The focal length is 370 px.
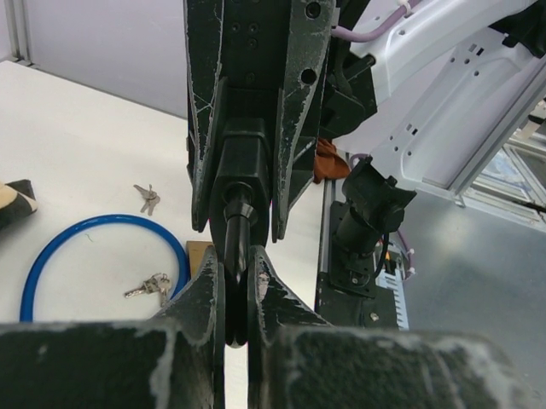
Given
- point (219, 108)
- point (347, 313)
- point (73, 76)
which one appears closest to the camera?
point (219, 108)

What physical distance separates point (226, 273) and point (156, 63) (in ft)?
2.550

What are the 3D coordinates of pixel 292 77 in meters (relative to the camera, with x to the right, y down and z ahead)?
(0.009, -0.062, 0.182)

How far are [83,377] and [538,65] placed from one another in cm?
86.1

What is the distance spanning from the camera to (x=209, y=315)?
0.258 ft

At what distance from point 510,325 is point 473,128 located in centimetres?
39.1

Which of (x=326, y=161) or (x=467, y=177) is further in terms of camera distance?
(x=467, y=177)

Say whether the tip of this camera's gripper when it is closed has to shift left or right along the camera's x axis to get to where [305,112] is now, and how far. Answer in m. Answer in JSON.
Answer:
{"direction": "right", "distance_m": 0.029}

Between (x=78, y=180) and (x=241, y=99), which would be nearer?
(x=241, y=99)

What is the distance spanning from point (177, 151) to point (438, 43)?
45.4 centimetres

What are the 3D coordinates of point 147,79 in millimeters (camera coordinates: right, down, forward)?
(-280, -278, 799)

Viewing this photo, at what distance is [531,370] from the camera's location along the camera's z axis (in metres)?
0.525

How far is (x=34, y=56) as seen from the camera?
80.0cm

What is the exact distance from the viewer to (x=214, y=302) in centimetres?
8.7

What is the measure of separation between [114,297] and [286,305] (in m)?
0.382

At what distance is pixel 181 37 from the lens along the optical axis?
735 millimetres

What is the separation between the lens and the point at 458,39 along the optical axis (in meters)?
0.358

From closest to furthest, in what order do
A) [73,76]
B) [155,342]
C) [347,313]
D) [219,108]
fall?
1. [155,342]
2. [219,108]
3. [347,313]
4. [73,76]

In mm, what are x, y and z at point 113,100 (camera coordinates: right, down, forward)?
(-325, -213, 728)

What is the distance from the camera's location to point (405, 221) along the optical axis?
71.0 cm

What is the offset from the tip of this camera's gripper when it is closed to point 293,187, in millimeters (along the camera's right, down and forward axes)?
(24, -28, 54)

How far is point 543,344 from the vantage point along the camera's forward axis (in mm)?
573

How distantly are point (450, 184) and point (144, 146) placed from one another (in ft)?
2.163

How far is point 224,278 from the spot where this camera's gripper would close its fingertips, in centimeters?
4.2

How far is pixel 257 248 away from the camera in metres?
0.136

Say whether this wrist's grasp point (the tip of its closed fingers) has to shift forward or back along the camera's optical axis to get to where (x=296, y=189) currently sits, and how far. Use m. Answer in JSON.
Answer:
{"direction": "forward", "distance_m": 0.056}

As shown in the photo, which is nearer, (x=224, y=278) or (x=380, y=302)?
(x=224, y=278)
